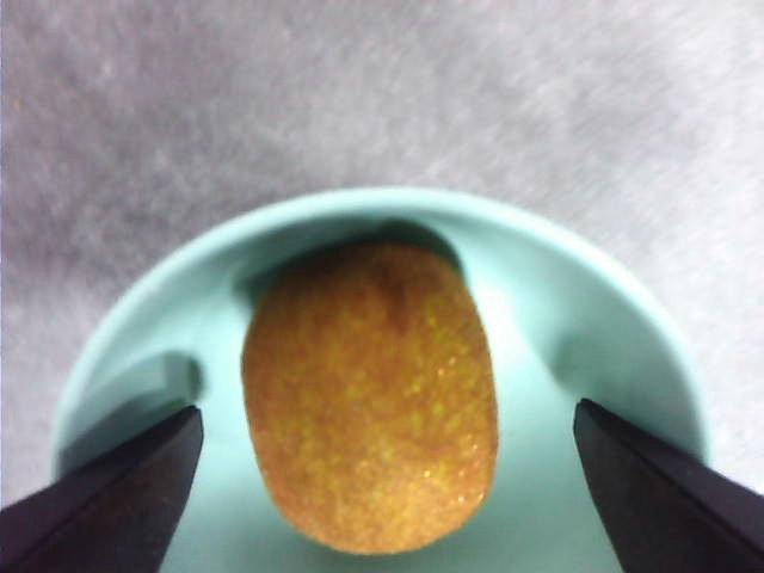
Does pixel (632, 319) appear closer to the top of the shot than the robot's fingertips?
yes

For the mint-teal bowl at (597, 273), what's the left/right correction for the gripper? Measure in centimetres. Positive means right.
4.5

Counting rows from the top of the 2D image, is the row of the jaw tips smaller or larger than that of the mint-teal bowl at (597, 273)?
larger

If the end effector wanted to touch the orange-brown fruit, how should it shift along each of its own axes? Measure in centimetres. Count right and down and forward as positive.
(-0.5, -1.6, -1.5)

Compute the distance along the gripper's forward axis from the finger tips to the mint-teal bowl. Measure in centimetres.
0.9

